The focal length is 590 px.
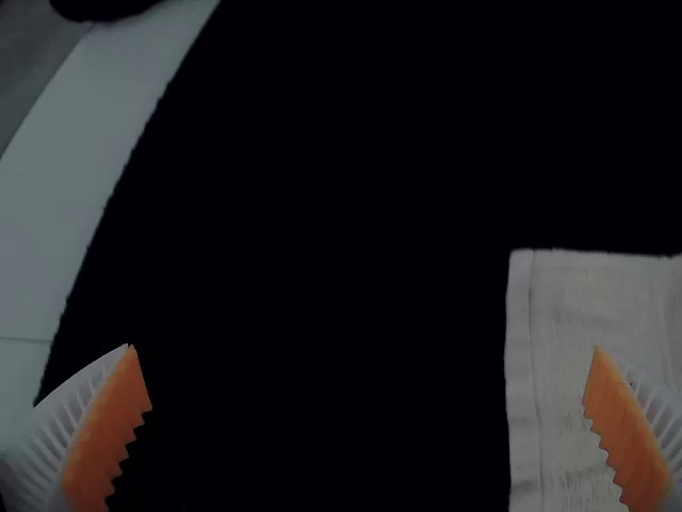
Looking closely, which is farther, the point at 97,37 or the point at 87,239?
the point at 97,37

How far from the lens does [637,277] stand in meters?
0.283

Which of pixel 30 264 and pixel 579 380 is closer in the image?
pixel 579 380

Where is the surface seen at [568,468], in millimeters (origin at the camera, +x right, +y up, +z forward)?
(86, -88, 229)

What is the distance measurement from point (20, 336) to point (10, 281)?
0.059 metres

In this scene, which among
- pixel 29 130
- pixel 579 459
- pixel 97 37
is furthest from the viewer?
pixel 97 37

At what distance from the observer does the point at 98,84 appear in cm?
51.1

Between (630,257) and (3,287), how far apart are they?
430mm

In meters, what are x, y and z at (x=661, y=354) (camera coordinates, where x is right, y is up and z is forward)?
(0.143, -0.044, 0.255)

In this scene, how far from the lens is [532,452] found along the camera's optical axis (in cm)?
23.7

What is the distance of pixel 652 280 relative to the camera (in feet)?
0.923

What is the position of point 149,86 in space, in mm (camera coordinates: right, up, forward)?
(-205, 166, 485)

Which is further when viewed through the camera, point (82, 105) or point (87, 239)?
point (82, 105)

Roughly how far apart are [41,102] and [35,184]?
0.154 meters

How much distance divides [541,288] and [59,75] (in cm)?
57.1

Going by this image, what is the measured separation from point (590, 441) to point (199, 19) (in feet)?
1.802

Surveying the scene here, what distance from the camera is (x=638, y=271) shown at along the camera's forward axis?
0.936ft

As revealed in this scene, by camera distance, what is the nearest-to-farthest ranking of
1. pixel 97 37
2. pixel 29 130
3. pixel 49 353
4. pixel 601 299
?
pixel 601 299
pixel 49 353
pixel 29 130
pixel 97 37

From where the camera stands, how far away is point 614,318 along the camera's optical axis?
0.889ft

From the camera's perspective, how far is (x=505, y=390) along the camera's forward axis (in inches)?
10.26

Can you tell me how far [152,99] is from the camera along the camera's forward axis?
0.469 metres

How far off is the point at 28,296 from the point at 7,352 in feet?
0.154

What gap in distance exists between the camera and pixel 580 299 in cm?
28.0
